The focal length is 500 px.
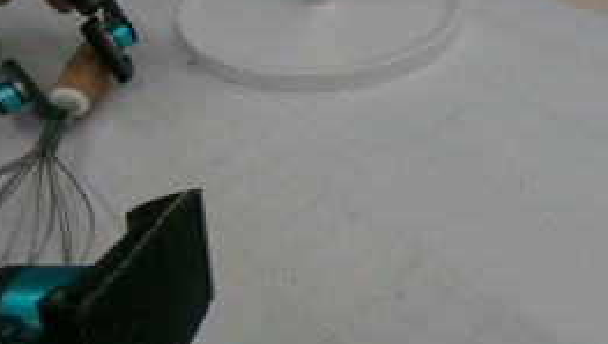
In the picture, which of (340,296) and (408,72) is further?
(408,72)

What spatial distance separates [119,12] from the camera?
0.317 m

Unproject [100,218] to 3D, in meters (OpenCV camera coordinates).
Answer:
(-0.095, 0.022, 0.248)

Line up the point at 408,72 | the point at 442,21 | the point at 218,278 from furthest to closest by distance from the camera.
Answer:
the point at 442,21, the point at 408,72, the point at 218,278

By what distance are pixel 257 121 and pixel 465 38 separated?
0.157m

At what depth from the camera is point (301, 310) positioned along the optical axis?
19.7cm

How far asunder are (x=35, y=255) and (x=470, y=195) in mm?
199

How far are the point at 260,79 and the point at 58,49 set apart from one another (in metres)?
0.163

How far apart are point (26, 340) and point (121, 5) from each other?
40.6 cm

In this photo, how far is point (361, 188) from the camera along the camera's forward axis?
24.2cm

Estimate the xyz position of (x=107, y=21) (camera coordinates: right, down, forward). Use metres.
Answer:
(-0.115, -0.089, 0.316)

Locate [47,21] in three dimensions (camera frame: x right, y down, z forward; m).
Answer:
(-0.195, -0.115, 0.415)

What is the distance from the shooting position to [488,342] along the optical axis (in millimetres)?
176

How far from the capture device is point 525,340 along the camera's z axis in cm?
17.4

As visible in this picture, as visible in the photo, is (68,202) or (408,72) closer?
(68,202)

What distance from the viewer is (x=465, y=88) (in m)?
0.294

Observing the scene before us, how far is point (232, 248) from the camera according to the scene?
0.737ft

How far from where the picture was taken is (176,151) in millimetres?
279

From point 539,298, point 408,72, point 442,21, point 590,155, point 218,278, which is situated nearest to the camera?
point 539,298

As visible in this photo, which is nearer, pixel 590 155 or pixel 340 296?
pixel 340 296

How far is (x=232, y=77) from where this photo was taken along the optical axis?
0.321 meters

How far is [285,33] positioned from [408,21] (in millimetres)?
83

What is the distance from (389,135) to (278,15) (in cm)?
14.6
